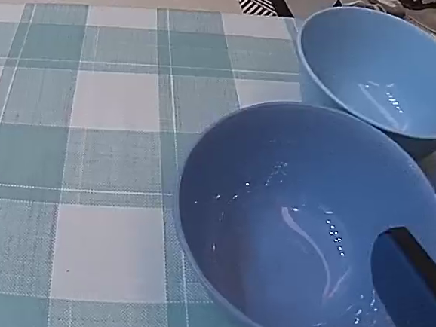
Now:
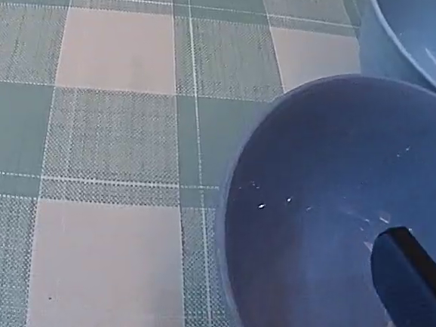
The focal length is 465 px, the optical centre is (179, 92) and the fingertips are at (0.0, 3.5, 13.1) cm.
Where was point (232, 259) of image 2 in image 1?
[195, 240]
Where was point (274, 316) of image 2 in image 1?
[233, 280]
